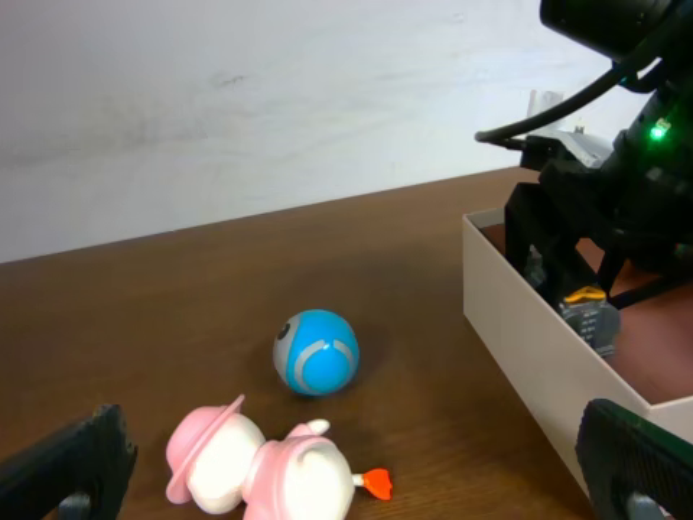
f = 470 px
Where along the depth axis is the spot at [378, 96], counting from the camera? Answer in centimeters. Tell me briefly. The scene depth at the spot at [378, 96] is 58.0 cm.
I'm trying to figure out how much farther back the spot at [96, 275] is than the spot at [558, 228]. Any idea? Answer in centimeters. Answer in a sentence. The additional distance from the camera to the spot at [96, 275], beyond the spot at [558, 228], is 29.3 cm.
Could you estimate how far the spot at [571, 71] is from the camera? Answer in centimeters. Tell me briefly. The spot at [571, 71] is at a depth of 59.5 cm.
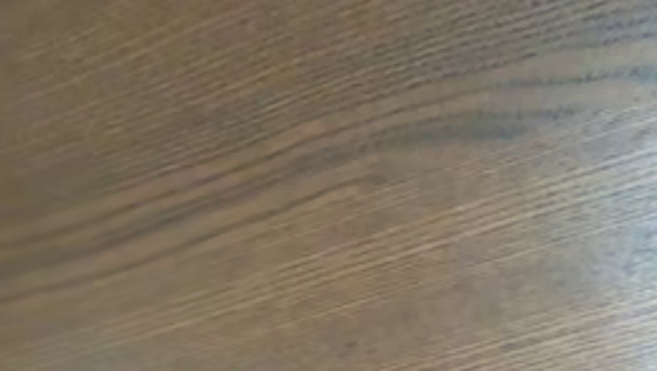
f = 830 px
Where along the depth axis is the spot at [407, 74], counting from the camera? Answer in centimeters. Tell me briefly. The scene depth at the spot at [407, 74] is 25.7 cm.
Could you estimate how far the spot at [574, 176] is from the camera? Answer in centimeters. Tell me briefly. The spot at [574, 176] is at a depth of 26.7 cm.
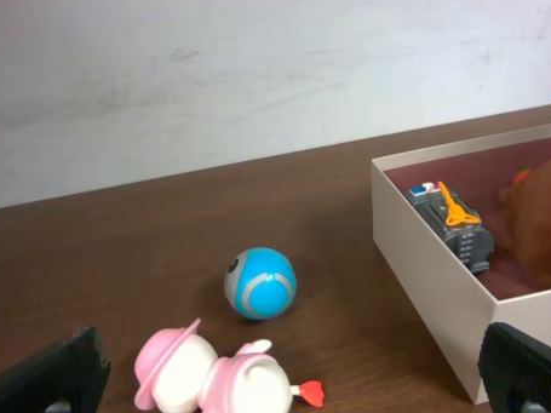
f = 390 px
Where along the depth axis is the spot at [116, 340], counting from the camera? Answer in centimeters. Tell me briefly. The scene depth at the spot at [116, 340] is 34.4 cm.
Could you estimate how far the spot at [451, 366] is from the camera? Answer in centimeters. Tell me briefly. The spot at [451, 366] is at a depth of 26.8 cm.
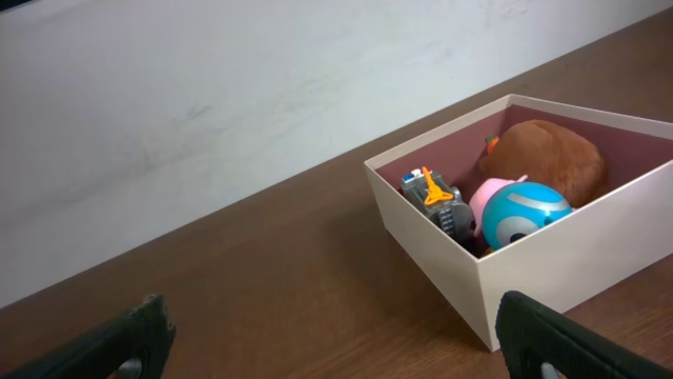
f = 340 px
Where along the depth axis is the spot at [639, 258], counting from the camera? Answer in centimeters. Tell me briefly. The scene depth at the spot at [639, 258] is 25.0 cm.
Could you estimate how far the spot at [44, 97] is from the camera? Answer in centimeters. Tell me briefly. The spot at [44, 97] is at a depth of 49.1 cm.
